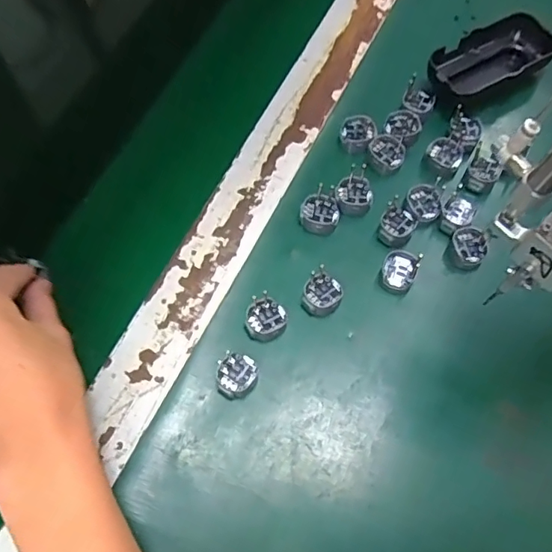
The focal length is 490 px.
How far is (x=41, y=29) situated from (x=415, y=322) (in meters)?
0.72

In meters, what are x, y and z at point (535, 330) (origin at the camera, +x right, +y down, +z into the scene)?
(0.180, 0.040, 0.330)

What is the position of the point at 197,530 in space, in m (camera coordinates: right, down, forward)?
(-0.048, 0.156, 0.278)

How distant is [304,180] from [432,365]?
17.6 cm

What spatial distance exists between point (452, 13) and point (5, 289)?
465 mm

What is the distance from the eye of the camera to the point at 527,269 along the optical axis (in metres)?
0.25

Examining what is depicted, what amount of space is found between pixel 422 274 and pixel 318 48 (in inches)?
9.14

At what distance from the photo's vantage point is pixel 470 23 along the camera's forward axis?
0.50 meters

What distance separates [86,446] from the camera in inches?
10.15

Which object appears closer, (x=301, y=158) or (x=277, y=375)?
(x=277, y=375)

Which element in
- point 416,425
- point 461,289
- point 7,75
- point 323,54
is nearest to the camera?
point 416,425

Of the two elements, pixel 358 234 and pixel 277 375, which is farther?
pixel 358 234

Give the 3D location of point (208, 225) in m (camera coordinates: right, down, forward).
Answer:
(-0.049, -0.032, 0.384)

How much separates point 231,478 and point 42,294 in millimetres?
170

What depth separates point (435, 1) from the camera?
0.51 meters

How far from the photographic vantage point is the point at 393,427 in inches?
12.22

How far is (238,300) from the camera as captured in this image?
0.35m

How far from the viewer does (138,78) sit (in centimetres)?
90.9

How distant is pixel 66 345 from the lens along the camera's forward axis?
29.5 centimetres

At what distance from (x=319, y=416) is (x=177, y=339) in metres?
0.11

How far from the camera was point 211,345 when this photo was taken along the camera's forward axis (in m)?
0.33

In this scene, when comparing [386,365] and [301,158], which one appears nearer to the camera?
[386,365]

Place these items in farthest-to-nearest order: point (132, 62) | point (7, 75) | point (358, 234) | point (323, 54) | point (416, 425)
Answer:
point (132, 62)
point (7, 75)
point (323, 54)
point (358, 234)
point (416, 425)
